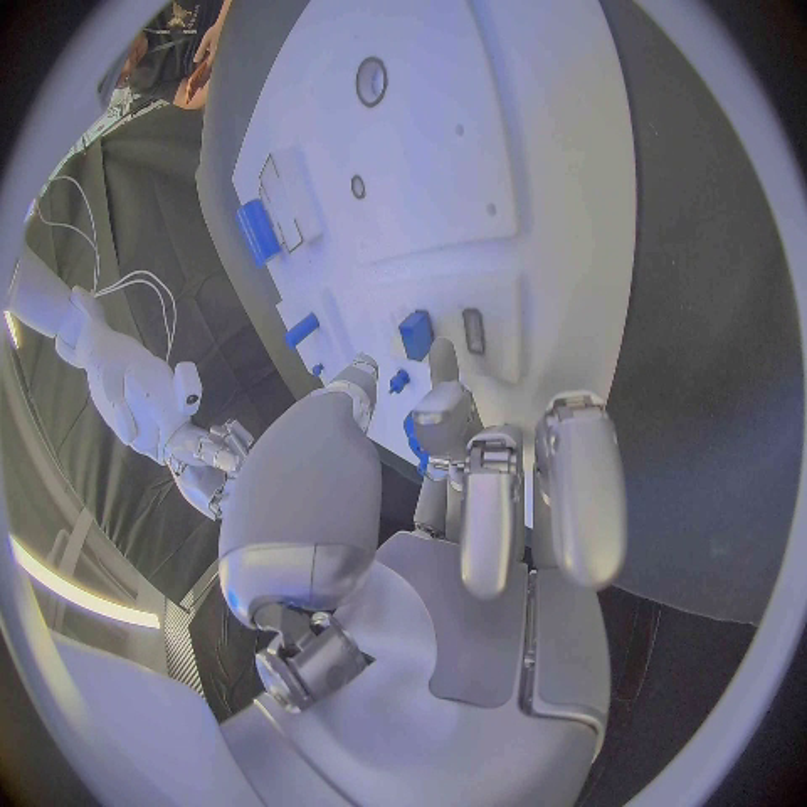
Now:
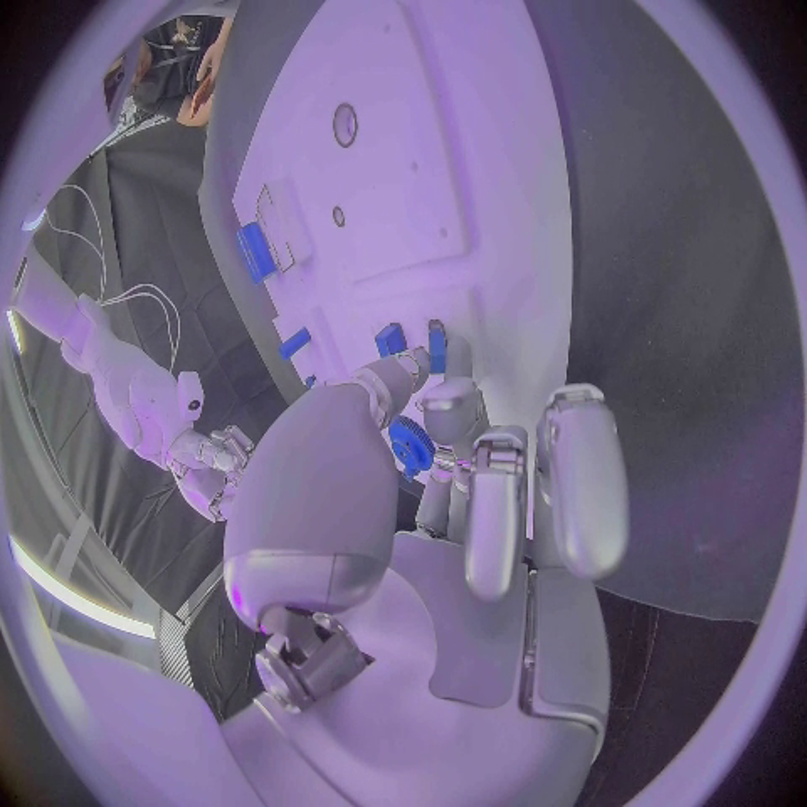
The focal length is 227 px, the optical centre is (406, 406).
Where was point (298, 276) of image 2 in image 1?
[306, 257]
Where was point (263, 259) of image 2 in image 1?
[266, 240]
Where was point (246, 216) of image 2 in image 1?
[247, 193]
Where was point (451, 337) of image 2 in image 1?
[489, 328]
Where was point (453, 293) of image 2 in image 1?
[496, 279]
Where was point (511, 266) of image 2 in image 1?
[567, 255]
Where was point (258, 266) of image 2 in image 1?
[260, 247]
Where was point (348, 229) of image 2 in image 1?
[369, 202]
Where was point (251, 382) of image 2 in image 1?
[253, 369]
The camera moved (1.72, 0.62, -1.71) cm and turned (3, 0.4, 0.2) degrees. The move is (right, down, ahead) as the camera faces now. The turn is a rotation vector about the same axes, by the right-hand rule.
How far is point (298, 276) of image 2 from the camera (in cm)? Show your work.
Match in image 1: (306, 257)
Lens distortion: too large to triangulate
Depth by eye: about 22.3 cm
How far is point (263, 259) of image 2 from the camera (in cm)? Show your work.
Match in image 1: (266, 240)
Lens distortion: too large to triangulate
Depth by eye: about 22.3 cm
